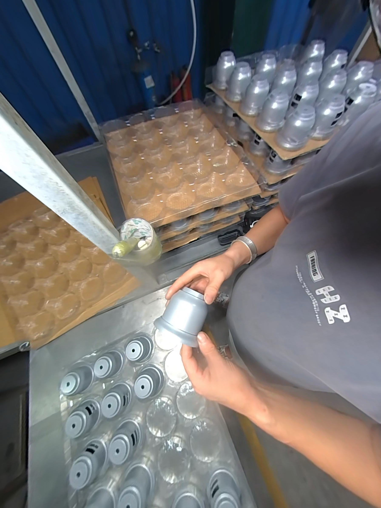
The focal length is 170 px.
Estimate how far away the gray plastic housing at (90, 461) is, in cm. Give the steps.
Edge pixels: (105, 443), (71, 488)
Real span ≈ 16.0 cm
Span in pixels = √((105 - 71)² + (488 - 443)²) = 56 px
Distance = focal length · real span / span in pixels = 170 · 16.0 / 56 = 48.6 cm
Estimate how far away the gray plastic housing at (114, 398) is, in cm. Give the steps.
Edge pixels: (129, 386), (102, 415)
Real span ≈ 12.6 cm
Span in pixels = √((129 - 102)² + (415 - 386)²) = 40 px
Distance = focal length · real span / span in pixels = 170 · 12.6 / 40 = 53.5 cm
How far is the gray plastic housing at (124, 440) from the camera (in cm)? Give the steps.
Edge pixels: (137, 423), (111, 462)
Real span ≈ 14.0 cm
Span in pixels = √((137 - 111)² + (462 - 423)²) = 47 px
Distance = focal length · real span / span in pixels = 170 · 14.0 / 47 = 50.6 cm
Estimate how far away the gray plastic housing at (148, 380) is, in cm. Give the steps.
Edge pixels: (149, 365), (149, 398)
Real span ≈ 11.0 cm
Span in pixels = 398 - 365 = 33 px
Distance = focal length · real span / span in pixels = 170 · 11.0 / 33 = 56.7 cm
